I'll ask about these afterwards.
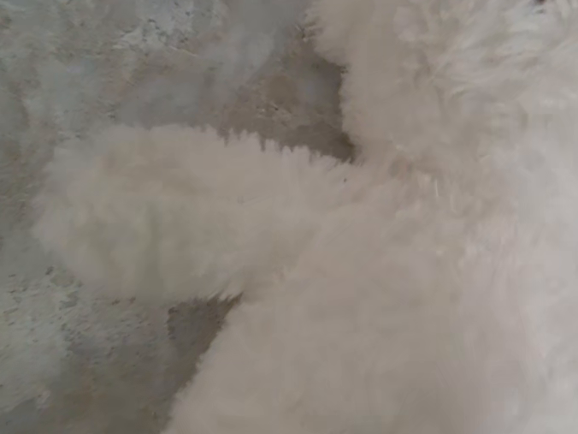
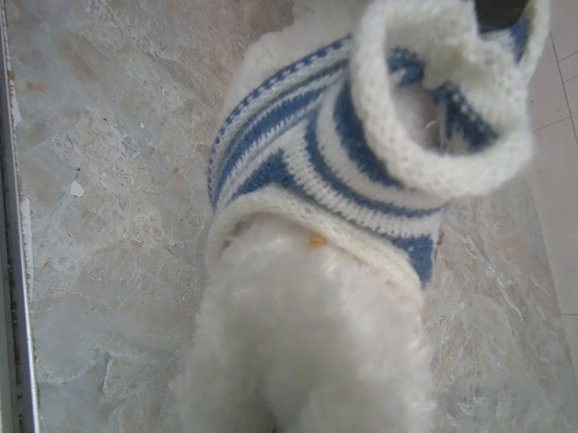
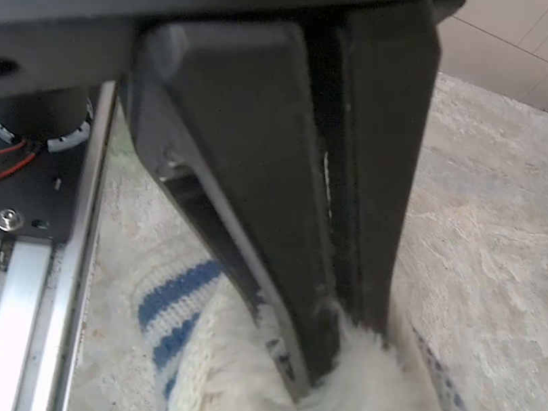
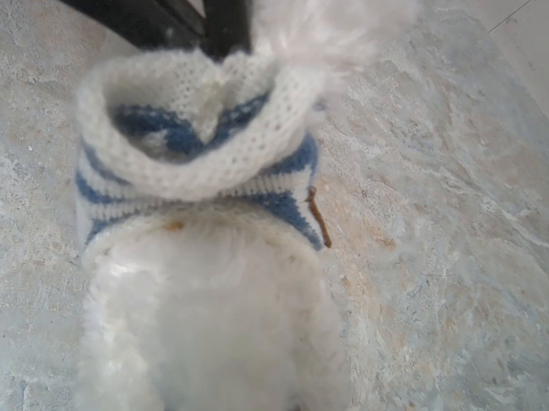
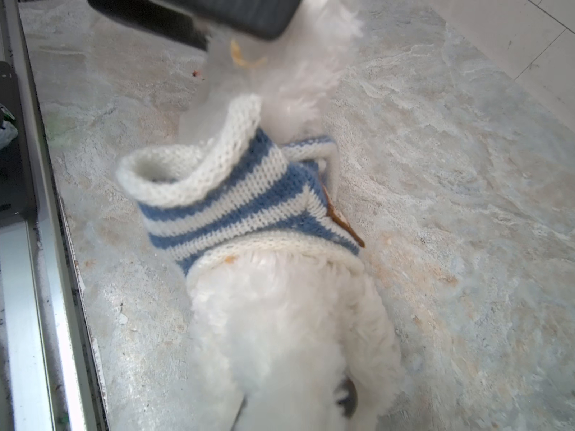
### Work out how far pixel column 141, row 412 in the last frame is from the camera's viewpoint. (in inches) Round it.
I'd estimate 6 inches.

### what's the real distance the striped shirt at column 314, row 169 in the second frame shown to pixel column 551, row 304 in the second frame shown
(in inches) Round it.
About 25 inches apart.

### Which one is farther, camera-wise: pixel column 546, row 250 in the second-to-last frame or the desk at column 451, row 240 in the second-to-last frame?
Pixel column 546, row 250 in the second-to-last frame sits farther back.

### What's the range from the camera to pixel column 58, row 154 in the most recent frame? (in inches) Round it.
Roughly 10 inches from the viewpoint.

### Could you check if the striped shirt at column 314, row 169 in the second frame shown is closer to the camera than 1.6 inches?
Nope

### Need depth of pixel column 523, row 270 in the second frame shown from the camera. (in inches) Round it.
I'd estimate 18 inches.

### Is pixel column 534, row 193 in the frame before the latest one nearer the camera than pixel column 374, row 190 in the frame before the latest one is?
Nope

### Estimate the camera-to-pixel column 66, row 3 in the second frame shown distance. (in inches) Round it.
8 inches or so.

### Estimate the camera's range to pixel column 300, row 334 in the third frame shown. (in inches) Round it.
Close to 3 inches.

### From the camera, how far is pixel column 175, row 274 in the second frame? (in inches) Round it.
8 inches or so.

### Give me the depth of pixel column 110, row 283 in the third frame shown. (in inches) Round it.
About 15 inches from the camera.

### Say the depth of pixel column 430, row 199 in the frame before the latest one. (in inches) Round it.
Depth: 14 inches.

